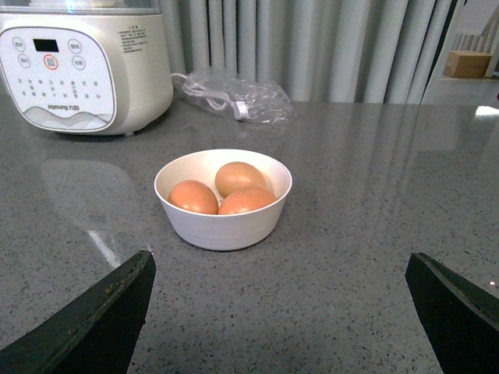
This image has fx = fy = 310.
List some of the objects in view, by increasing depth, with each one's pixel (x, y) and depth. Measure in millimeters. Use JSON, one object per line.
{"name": "white bowl", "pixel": [231, 232], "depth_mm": 233}
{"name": "brown egg", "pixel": [245, 199], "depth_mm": 245}
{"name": "brown egg", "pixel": [196, 196], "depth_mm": 252}
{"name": "brown egg", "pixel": [233, 176], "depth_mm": 286}
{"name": "white kitchen appliance", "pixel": [97, 67], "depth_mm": 384}
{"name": "white power cord", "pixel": [217, 100], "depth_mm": 578}
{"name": "clear plastic bag", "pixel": [211, 89], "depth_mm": 593}

